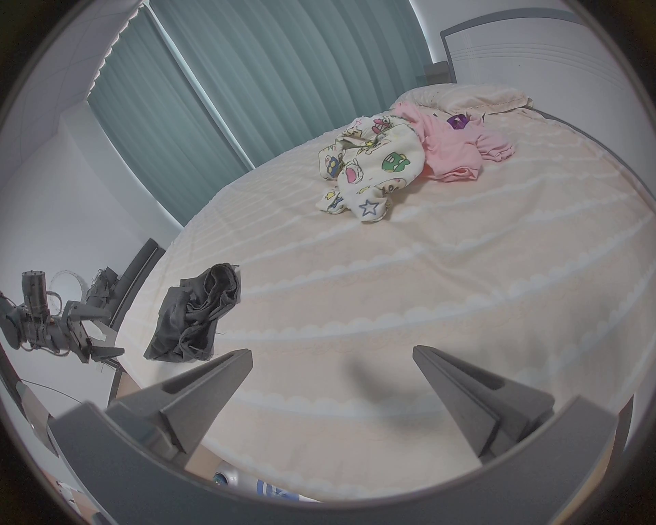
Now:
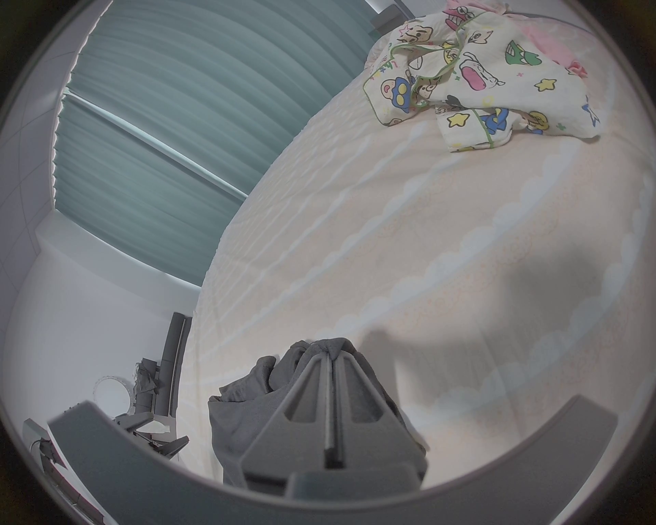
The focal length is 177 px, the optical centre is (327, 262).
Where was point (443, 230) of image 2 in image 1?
[287, 239]
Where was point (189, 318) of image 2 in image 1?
[161, 249]
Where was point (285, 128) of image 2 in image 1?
[309, 127]
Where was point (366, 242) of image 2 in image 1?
[269, 234]
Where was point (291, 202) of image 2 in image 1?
[266, 198]
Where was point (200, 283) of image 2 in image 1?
[184, 222]
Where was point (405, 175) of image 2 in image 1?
[300, 212]
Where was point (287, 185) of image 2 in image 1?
[273, 184]
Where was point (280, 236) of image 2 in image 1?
[249, 215]
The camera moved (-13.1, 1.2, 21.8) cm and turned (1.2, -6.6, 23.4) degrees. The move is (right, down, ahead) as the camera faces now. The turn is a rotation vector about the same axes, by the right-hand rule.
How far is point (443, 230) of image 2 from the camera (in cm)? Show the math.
Match in image 1: (287, 239)
Lens distortion: too large to triangulate
Depth ≈ 11.3 cm
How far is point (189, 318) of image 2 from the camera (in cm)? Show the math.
Match in image 1: (161, 249)
Lens distortion: too large to triangulate
Depth ≈ 181.2 cm
